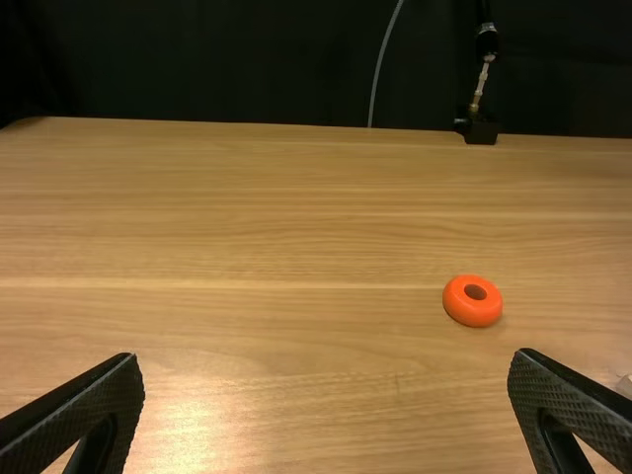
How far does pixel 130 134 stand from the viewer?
1.731 feet

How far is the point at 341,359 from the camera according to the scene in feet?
0.841

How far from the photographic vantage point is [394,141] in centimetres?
56.1

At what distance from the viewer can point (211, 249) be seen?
1.121 feet

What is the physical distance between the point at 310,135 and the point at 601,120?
566mm

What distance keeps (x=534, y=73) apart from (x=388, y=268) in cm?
55.7

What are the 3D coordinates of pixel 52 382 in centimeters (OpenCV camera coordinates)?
(-16.1, 8.9, 23.1)

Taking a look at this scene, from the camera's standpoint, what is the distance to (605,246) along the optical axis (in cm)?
37.9

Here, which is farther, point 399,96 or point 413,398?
point 399,96

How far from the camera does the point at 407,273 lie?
330 mm

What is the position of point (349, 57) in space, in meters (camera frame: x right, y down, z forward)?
(0.048, -0.289, 0.626)

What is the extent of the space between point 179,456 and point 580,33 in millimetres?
805

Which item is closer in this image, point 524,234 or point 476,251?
point 476,251

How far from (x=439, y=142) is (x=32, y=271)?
0.511 m

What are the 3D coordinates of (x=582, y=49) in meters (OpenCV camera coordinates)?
(0.445, -0.314, 0.648)

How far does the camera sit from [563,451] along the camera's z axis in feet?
0.212

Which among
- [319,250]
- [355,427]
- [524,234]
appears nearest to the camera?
[355,427]

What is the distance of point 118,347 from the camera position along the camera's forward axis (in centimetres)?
25.4

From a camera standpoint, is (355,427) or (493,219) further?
(493,219)

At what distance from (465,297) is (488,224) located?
0.145m

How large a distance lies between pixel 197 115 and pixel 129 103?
0.360 ft

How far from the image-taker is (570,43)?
2.112 feet

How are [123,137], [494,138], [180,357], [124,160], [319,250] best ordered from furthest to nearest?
[494,138]
[123,137]
[124,160]
[319,250]
[180,357]
